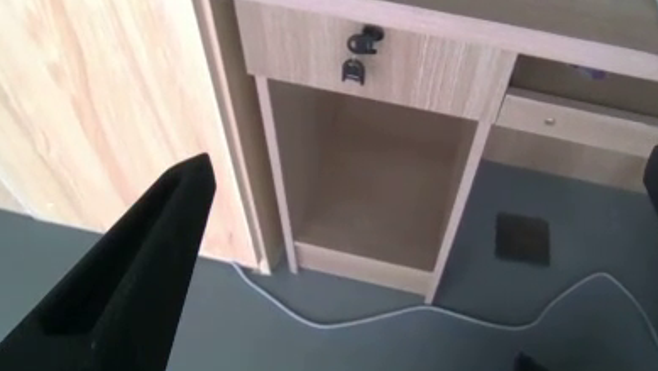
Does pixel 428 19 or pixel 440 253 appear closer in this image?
pixel 428 19

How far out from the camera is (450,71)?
0.54 metres

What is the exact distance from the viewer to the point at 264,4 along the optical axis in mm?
535

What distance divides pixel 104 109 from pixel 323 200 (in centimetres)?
41.5

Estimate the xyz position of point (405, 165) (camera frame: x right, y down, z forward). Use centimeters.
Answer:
(14.7, -3.8, 105.7)

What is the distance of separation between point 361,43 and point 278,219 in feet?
1.61

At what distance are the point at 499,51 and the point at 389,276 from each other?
1.841ft

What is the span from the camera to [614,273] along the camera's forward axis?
104.6cm

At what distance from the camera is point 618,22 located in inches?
18.64

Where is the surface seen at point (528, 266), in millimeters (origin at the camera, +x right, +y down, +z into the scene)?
(394, 161, 1062)

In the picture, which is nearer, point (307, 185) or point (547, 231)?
point (307, 185)

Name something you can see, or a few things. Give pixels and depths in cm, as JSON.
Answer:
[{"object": "open cubby", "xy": [378, 183], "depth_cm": 103.4}, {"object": "drawer", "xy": [386, 48], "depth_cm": 53.5}]

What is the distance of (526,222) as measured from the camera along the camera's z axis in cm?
111.7

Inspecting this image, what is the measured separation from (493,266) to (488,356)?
0.589 ft

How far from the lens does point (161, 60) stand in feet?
2.05

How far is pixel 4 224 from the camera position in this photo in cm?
114.4

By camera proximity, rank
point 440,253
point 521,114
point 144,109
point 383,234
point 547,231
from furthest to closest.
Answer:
point 547,231, point 383,234, point 440,253, point 144,109, point 521,114

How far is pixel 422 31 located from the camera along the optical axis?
496 mm
